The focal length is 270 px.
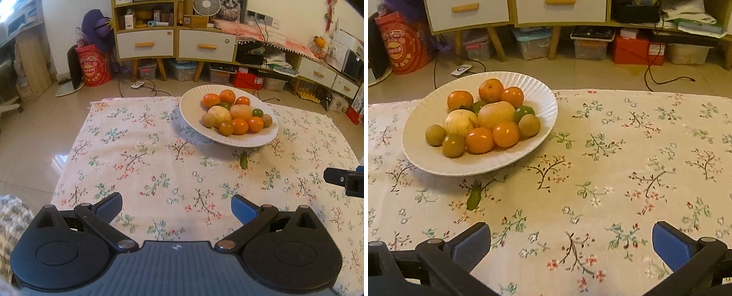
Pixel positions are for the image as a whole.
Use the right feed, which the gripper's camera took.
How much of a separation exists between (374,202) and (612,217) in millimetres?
301

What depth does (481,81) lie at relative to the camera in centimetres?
41.1

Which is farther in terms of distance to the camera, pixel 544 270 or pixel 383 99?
pixel 383 99

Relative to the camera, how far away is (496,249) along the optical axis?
0.830 feet

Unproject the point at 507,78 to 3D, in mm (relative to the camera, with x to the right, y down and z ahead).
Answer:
(-67, -108, 410)

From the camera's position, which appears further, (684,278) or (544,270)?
(544,270)

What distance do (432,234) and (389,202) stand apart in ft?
0.28

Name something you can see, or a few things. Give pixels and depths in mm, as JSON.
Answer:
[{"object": "tablecloth", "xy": [683, 170], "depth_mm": 302}, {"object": "small green leaf", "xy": [473, 197], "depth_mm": 301}, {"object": "white plate", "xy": [428, 159], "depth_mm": 302}, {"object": "fruits", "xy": [483, 122], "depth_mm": 335}]

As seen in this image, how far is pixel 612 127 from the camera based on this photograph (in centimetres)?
36.4

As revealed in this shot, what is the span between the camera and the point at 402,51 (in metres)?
1.17

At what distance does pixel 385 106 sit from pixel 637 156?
46.1 cm

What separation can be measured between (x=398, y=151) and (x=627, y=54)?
1026 millimetres

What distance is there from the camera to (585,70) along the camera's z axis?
1116 mm

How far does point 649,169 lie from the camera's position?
1.009 ft

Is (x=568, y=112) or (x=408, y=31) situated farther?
(x=408, y=31)

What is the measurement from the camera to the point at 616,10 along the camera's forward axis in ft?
3.19

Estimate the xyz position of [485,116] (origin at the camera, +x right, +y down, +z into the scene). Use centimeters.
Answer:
(-8.1, -4.0, 33.5)

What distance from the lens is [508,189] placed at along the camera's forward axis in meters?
0.30
